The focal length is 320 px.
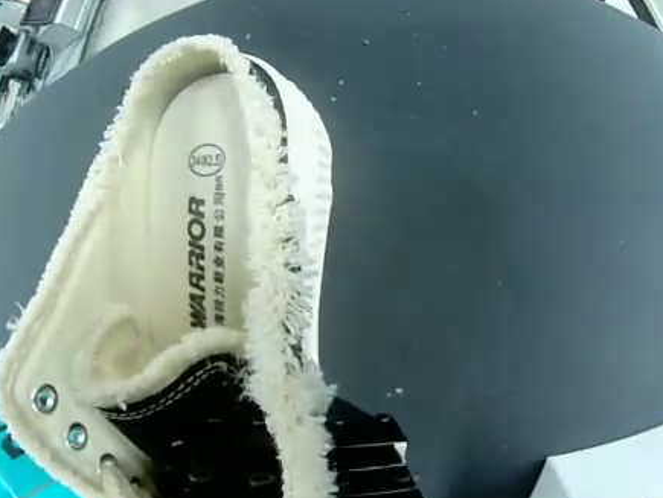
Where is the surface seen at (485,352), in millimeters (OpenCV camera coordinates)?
(99, 63, 181)

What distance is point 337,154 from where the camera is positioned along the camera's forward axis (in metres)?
0.192

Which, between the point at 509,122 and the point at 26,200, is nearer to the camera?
the point at 509,122

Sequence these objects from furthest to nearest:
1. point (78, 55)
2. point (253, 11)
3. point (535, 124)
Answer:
point (78, 55)
point (253, 11)
point (535, 124)

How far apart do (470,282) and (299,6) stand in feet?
0.739

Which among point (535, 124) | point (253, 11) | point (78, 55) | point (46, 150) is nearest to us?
point (535, 124)

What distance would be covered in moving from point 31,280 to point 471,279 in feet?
1.495

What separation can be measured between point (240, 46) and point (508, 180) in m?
0.206

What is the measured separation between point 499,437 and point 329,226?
7.55 inches

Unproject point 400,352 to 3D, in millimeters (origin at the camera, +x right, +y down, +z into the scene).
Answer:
(44, 64, 191)

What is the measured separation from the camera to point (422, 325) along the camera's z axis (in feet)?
0.615

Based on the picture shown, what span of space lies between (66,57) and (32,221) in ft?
5.472

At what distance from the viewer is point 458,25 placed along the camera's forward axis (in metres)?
0.171

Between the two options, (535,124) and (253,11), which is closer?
(535,124)

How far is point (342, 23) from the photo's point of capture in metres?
0.186

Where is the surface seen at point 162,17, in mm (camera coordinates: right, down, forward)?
(-148, -223, 213)

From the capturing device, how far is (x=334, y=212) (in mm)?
194

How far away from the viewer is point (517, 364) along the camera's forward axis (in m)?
0.176

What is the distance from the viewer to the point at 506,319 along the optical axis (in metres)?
0.177

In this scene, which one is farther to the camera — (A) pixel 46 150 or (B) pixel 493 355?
(A) pixel 46 150

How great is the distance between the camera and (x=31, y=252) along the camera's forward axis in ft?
0.857

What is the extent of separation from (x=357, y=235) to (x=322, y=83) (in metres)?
0.102

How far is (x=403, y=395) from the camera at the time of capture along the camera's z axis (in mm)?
192
